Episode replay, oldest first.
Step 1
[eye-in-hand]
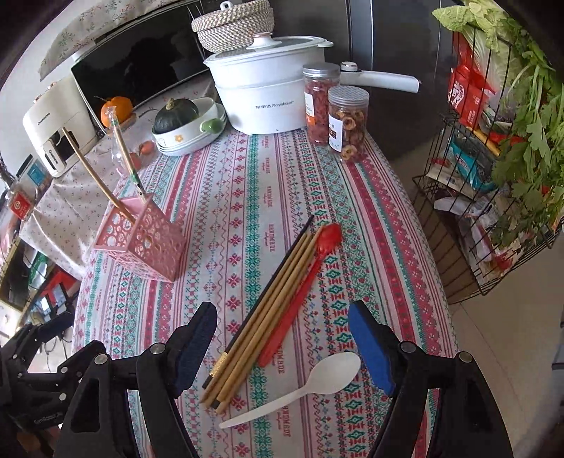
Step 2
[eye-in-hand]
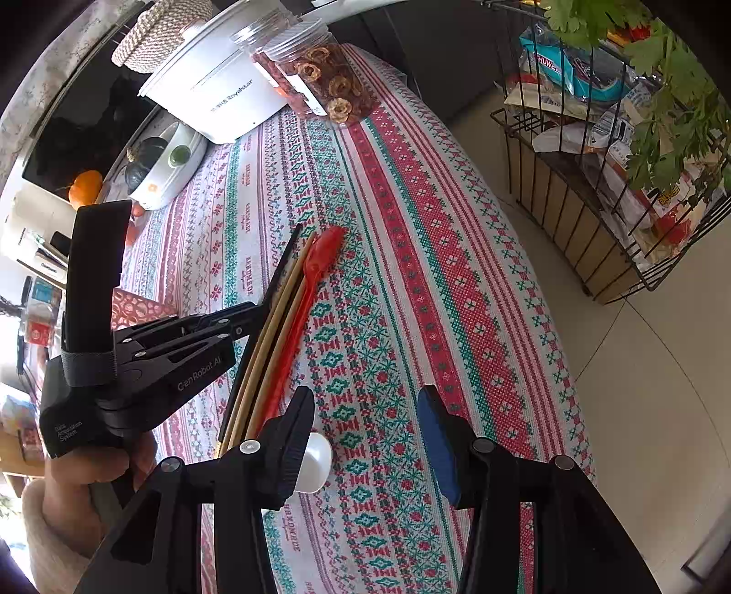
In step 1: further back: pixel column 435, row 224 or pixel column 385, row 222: pixel column 435, row 224
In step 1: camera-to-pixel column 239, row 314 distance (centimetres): 23.3
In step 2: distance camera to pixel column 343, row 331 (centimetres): 18.6
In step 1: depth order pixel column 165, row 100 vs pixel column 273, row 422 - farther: pixel column 165, row 100
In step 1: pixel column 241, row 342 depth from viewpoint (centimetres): 20.9
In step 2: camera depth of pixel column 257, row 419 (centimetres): 19.3
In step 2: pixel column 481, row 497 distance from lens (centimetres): 6.1
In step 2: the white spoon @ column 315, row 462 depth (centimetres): 16.5
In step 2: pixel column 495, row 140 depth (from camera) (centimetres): 49.6
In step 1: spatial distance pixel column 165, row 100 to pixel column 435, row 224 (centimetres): 78.1
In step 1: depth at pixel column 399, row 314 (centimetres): 20.1
